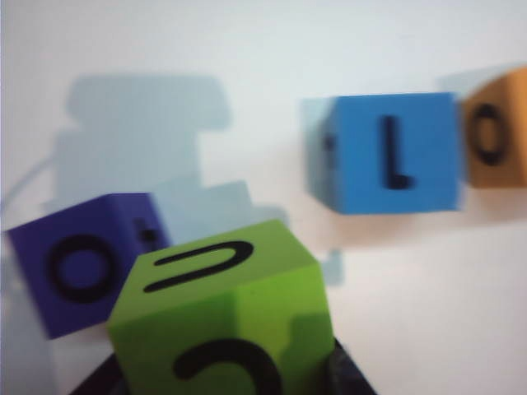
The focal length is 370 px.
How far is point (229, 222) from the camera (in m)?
0.21
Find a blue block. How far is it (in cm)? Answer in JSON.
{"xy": [77, 253], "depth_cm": 16.0}
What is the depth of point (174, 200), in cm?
21.0
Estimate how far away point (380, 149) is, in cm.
15.6
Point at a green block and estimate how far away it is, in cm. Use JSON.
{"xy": [222, 313], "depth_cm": 8.0}
